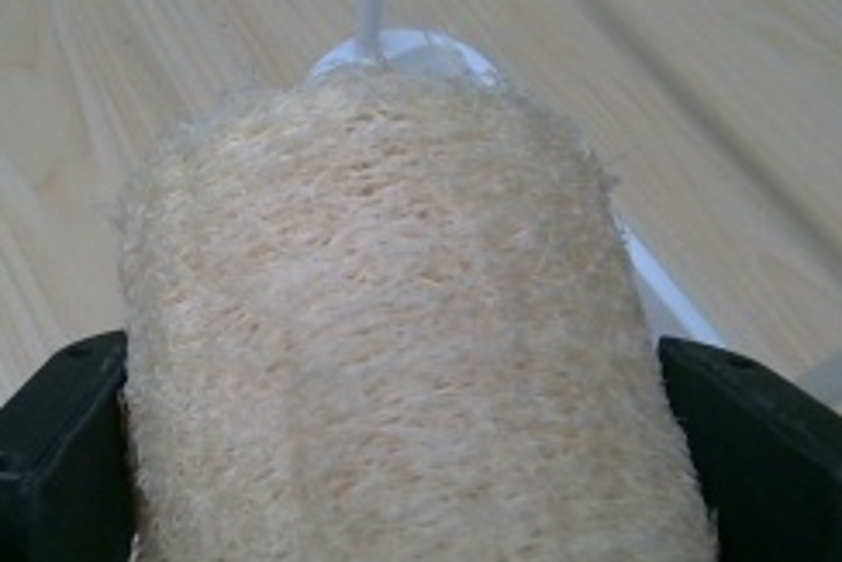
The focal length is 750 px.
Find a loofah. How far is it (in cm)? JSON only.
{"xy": [429, 553], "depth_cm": 6.3}
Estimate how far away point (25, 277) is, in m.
0.221
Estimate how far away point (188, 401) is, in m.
0.074
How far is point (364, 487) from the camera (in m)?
0.065
